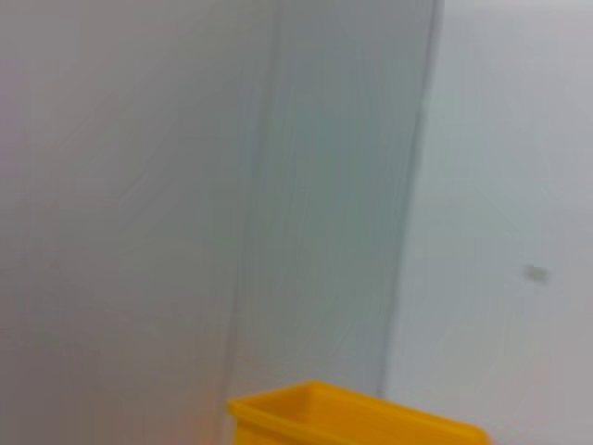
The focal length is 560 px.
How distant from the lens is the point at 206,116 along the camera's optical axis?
20.03 inches

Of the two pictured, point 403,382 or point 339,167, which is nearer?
point 339,167

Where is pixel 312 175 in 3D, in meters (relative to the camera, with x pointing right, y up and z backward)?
(0.026, 0.058, -0.665)

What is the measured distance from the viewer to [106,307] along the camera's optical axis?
0.439m

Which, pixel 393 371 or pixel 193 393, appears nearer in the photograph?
pixel 193 393

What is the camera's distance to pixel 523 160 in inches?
33.07

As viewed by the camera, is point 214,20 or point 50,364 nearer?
point 50,364

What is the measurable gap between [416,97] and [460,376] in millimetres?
436

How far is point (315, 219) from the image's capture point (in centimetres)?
68.1

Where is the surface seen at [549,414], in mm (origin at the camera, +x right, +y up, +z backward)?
(361, -265, -793)

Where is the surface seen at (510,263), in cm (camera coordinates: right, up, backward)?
(32.2, -5.8, -83.5)

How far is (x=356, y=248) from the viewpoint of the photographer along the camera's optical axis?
2.553 ft

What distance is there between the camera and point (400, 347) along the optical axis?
0.904m

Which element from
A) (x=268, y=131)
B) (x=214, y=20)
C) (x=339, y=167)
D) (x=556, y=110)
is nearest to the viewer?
(x=214, y=20)

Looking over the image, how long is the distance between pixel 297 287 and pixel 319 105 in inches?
8.52

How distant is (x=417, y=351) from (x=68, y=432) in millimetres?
594

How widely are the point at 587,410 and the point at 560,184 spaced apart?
1.023 feet

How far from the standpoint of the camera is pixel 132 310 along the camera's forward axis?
18.16 inches

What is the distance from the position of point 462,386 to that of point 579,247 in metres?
0.262

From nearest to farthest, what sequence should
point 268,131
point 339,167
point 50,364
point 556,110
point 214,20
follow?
point 50,364 < point 214,20 < point 268,131 < point 339,167 < point 556,110

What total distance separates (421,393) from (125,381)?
0.554 m

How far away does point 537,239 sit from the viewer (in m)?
0.820

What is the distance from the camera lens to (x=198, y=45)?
49.3 cm
